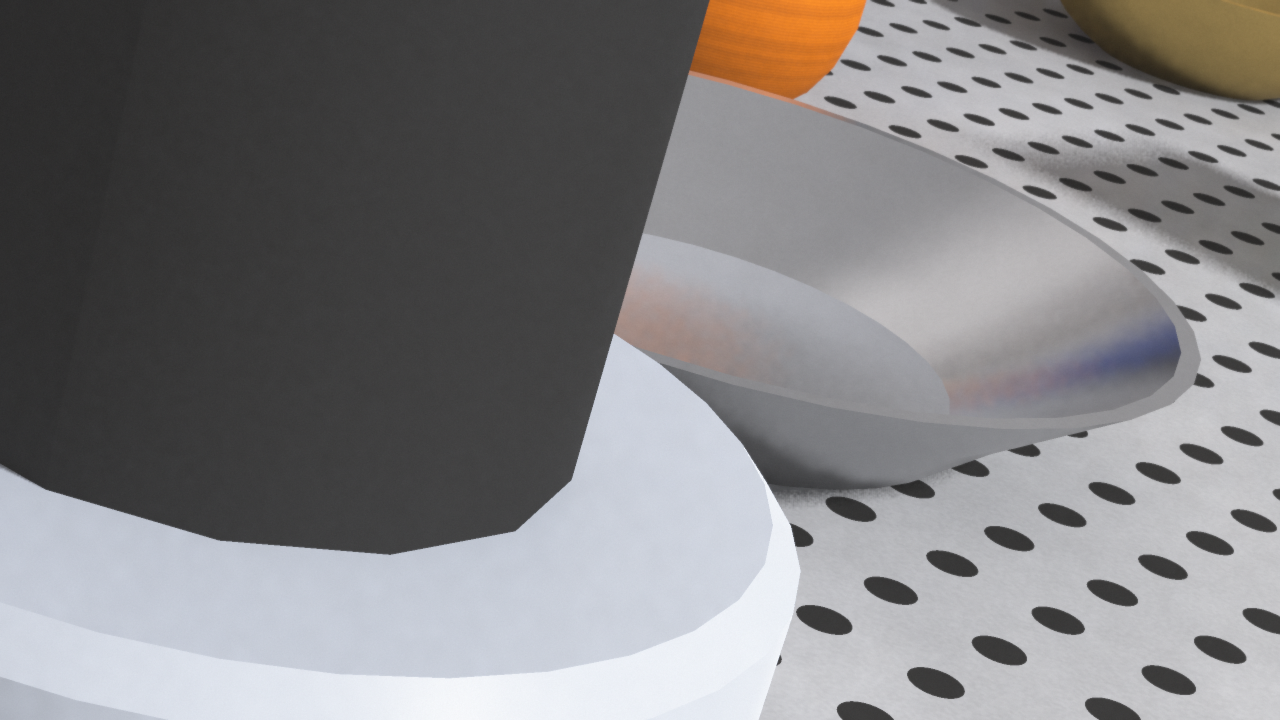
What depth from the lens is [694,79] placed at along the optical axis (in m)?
0.459

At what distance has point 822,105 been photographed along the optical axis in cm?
56.3

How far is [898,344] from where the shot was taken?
0.422 metres

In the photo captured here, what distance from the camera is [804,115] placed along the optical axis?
1.506ft

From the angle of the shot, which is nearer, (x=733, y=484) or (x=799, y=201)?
(x=733, y=484)

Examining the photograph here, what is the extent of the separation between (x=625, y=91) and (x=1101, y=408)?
6.22 inches

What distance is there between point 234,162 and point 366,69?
13 millimetres

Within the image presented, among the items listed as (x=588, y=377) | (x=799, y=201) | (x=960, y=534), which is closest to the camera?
(x=588, y=377)

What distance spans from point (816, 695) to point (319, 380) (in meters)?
0.105

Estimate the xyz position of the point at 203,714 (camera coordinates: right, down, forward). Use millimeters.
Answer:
(-34, 28, 210)

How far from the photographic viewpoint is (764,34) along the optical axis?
501mm

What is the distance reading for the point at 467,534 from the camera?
24.3 cm

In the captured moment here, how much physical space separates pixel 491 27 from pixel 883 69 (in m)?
0.397

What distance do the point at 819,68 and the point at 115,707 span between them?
0.327 metres

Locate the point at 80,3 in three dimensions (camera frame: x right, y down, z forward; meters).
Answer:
(-0.046, -0.029, 0.218)

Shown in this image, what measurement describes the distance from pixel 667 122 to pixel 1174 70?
444 millimetres

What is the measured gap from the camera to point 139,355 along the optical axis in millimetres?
225

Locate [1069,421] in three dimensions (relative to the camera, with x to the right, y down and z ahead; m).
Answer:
(0.056, 0.008, 0.349)

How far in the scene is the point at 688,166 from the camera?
0.450 metres

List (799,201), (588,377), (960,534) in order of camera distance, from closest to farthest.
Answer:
1. (588,377)
2. (960,534)
3. (799,201)

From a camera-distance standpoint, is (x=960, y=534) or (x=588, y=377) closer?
(x=588, y=377)

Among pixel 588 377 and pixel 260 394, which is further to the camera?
pixel 588 377

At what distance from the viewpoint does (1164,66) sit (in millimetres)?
668
